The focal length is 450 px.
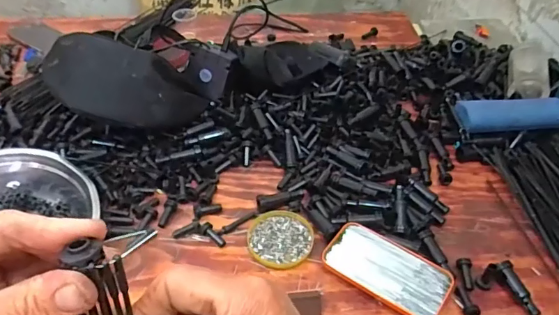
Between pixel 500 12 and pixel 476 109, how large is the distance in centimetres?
53.3

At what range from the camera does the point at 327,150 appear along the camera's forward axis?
693 mm

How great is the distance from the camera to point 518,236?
601 mm

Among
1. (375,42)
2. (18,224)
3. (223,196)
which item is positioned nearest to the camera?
(18,224)

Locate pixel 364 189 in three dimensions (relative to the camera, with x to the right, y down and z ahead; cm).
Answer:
(11.7, 4.4, 62.6)

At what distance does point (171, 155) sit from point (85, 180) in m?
0.13

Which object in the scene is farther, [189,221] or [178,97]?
[178,97]

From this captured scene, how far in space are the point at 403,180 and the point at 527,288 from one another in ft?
0.66

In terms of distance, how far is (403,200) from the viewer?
612 mm

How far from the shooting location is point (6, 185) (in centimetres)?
60.8

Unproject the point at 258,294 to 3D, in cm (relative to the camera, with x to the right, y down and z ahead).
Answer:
(-1.0, 6.5, 21.7)

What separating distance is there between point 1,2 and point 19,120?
59.38 inches

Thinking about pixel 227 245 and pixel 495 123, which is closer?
pixel 227 245

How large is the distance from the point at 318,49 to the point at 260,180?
314mm

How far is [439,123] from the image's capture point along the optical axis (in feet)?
2.48

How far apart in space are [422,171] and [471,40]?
0.46 m

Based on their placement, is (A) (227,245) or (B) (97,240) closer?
(B) (97,240)

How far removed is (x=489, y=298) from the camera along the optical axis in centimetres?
53.3

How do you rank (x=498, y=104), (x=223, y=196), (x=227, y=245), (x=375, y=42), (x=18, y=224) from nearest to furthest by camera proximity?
(x=18, y=224), (x=227, y=245), (x=223, y=196), (x=498, y=104), (x=375, y=42)

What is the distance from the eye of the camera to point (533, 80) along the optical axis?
0.78 metres

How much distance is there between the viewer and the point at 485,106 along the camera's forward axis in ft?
2.35

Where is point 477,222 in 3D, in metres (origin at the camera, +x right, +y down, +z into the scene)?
(0.268, 0.088, 0.615)

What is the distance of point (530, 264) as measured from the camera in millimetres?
570
